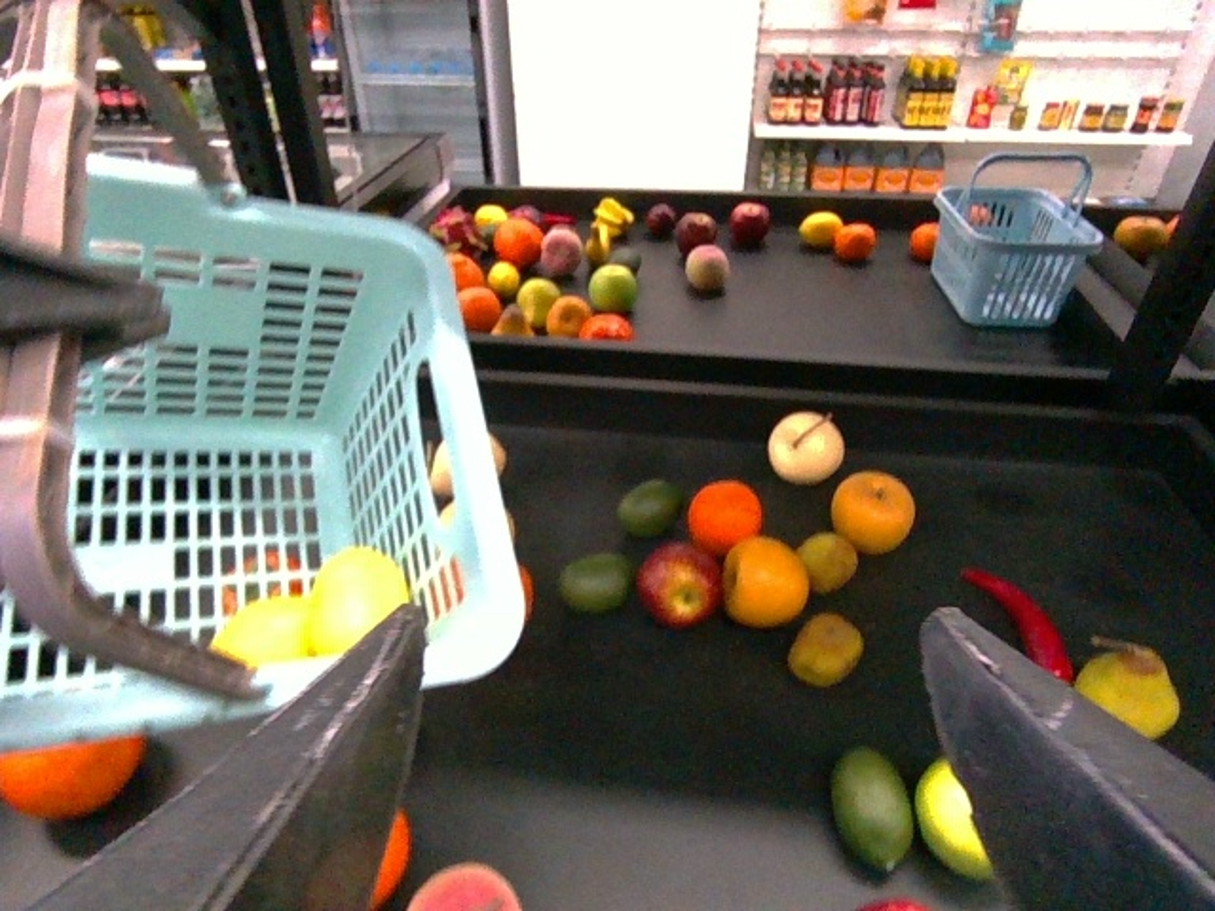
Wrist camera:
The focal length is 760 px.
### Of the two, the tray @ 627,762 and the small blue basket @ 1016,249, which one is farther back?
small blue basket

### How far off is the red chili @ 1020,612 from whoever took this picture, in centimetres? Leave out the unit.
73.7

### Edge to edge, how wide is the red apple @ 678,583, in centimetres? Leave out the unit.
8.0

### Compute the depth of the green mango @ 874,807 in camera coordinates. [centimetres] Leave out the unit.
54.5

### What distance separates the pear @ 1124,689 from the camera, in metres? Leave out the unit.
0.609

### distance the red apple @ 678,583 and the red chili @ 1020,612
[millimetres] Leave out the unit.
342

